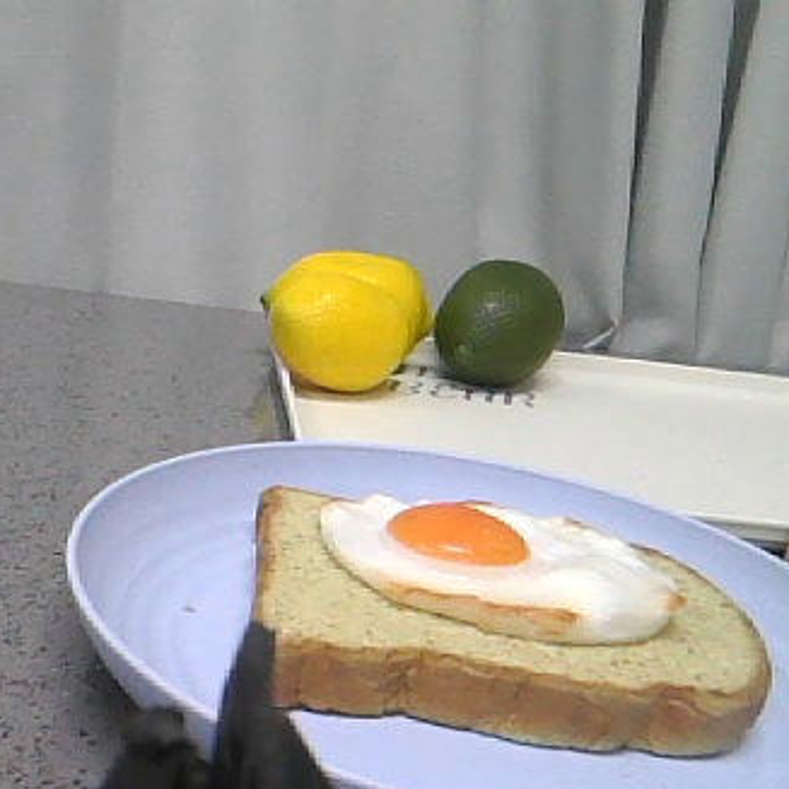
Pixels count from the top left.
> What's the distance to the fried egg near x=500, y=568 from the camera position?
32.6 cm.
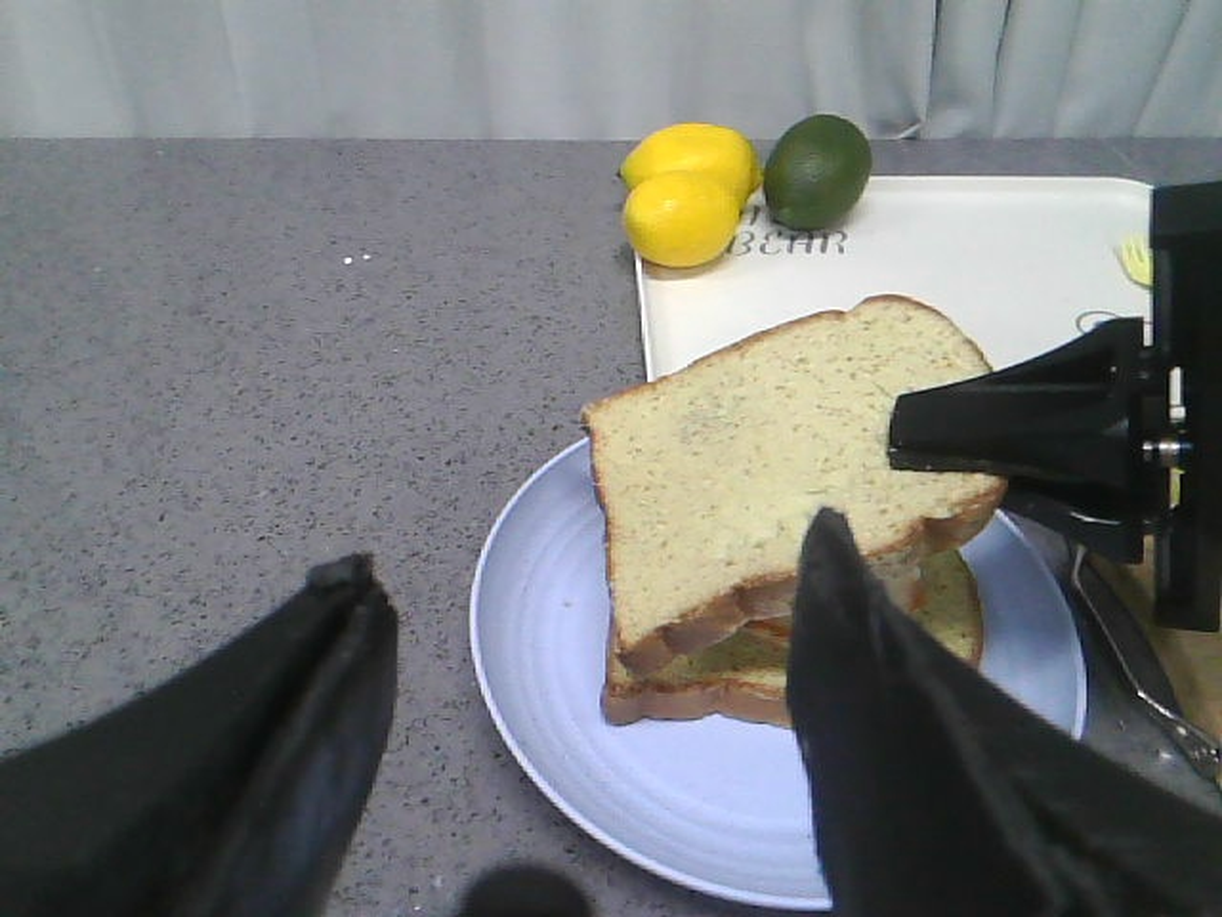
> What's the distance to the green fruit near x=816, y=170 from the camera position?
59.0 cm.
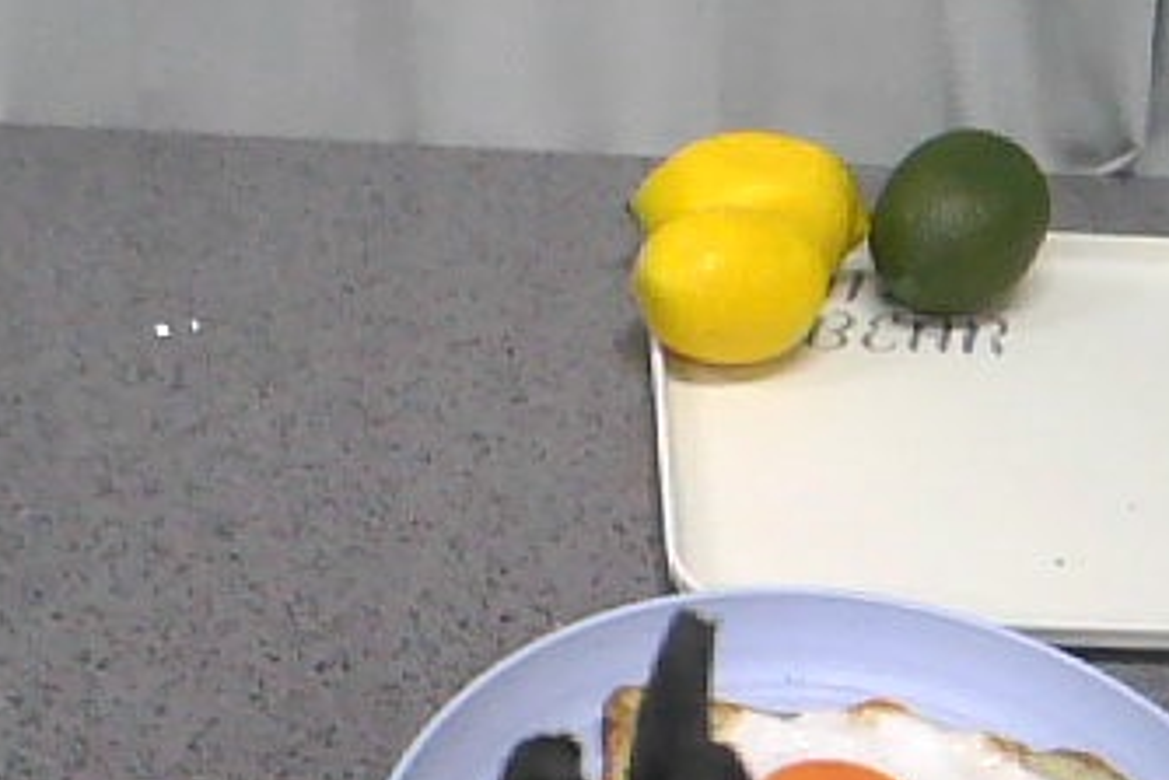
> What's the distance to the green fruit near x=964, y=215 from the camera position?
64.6 cm.
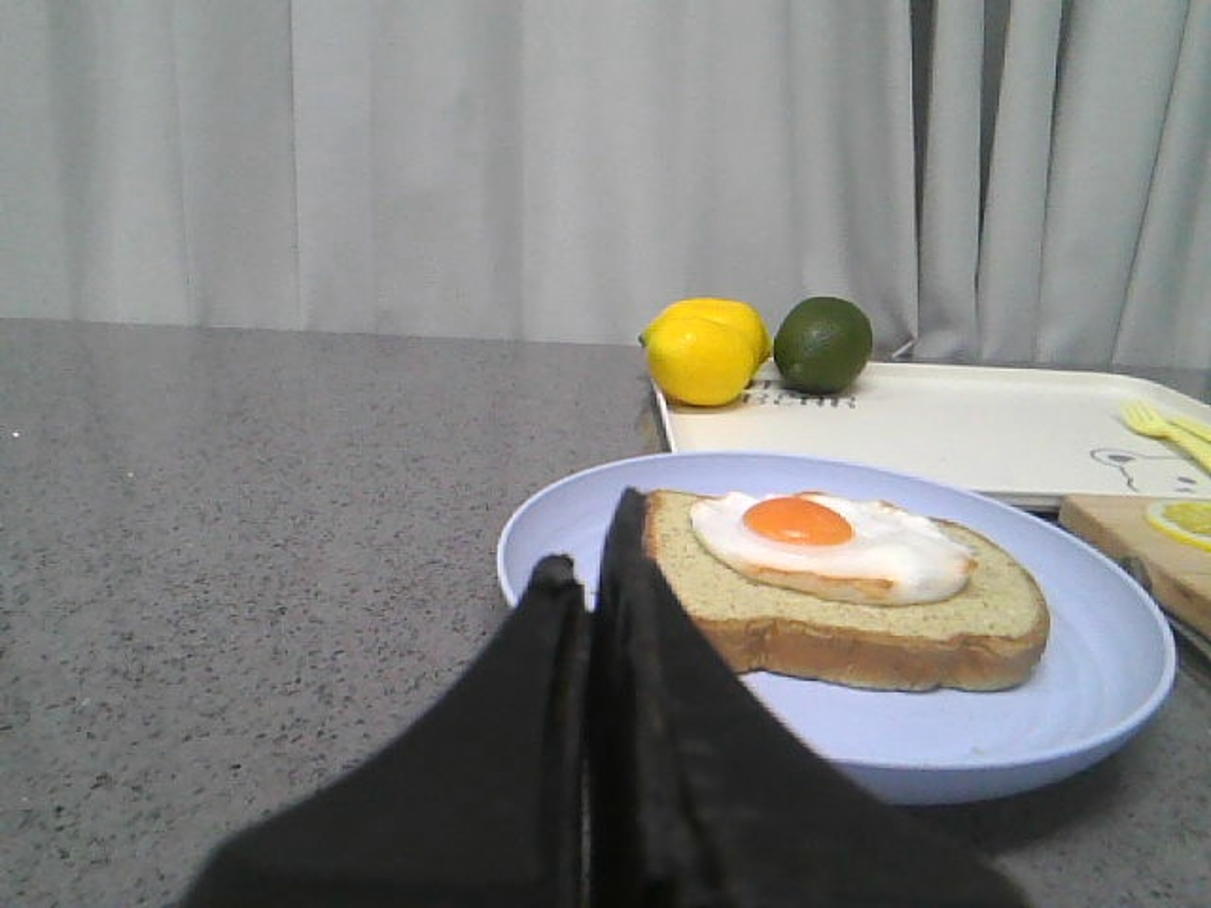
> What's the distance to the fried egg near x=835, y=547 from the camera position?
33.0 cm.
